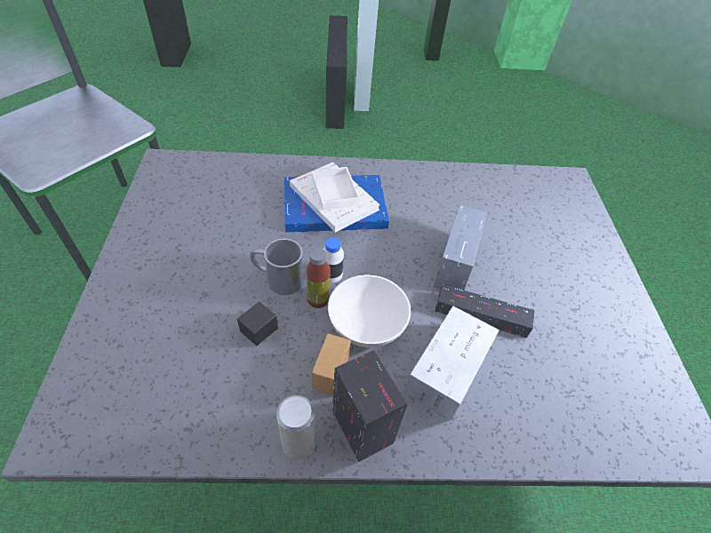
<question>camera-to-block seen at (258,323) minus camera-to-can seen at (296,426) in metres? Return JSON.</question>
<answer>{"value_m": 0.203}</answer>
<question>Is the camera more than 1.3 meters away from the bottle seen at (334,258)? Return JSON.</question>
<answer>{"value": false}</answer>
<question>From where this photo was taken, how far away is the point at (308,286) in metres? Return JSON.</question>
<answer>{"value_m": 0.895}</answer>
